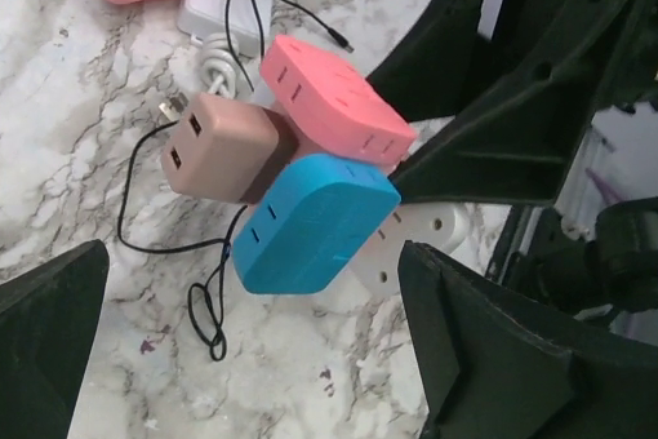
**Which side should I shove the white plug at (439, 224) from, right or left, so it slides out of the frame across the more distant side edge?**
right

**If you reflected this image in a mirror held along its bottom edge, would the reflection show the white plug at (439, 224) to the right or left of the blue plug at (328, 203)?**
right

